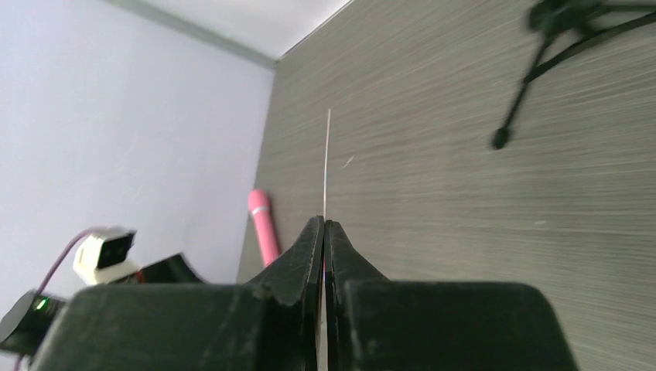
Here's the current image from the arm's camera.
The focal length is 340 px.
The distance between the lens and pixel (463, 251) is 34.1 centimetres.
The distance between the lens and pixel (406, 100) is 46.1 centimetres.
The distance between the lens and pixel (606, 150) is 25.6 centimetres.
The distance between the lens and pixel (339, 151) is 57.9 centimetres.
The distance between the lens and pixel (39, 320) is 36.1 centimetres.
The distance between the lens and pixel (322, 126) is 64.7 centimetres.
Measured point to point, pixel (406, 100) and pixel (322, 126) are 22.2 centimetres apart.
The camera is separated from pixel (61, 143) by 72.5 centimetres.
